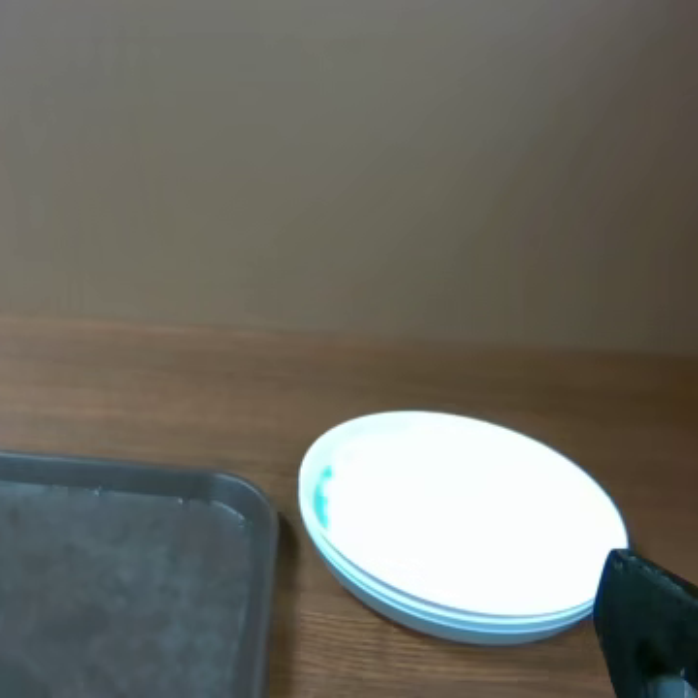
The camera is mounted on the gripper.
The left/right gap between the gripper fingers and the small black glossy tray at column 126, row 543 measures 9.6 cm left.
By my estimate, the small black glossy tray is 35.2 cm from the camera.
